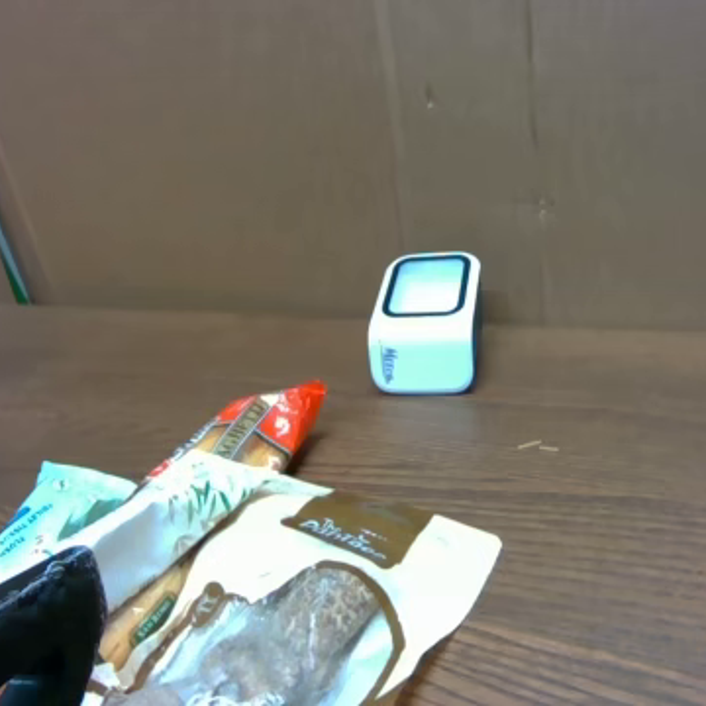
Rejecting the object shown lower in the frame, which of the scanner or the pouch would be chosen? the scanner
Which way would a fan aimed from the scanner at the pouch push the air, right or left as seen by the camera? left
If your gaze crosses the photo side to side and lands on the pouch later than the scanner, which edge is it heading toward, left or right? left
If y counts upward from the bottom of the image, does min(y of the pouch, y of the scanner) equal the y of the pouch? yes
